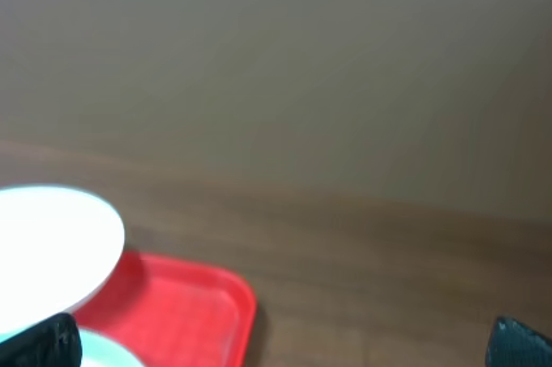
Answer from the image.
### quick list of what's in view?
white round dish, red tray, pale round item, wooden surface, dark gripper tips

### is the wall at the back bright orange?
no, it's a plain greyish colour

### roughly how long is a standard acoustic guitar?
about 1 metre

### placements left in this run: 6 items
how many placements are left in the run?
There are 6 items left to place.

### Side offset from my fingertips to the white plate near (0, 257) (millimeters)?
left 263

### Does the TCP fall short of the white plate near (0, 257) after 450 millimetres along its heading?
no

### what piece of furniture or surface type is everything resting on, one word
table

